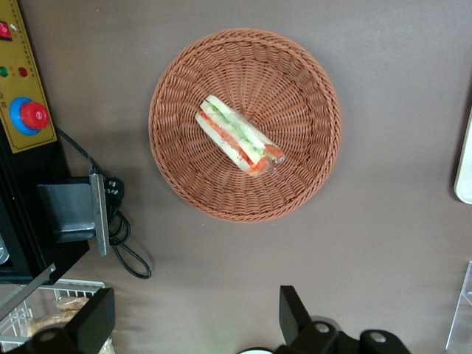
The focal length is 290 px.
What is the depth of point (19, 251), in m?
0.429
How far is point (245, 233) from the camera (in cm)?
54.2
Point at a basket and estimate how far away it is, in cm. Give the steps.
Position in the image: (177, 166)
Endpoints: (202, 39), (288, 211)
Span in pixels = sqrt((288 - 202)**2 + (211 - 39)**2) = 192 px
True span ~ 28.8 cm
Distance from the camera = focal length * true span / span in pixels = 290 * 28.8 / 192 = 43.5 cm
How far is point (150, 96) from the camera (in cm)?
47.9
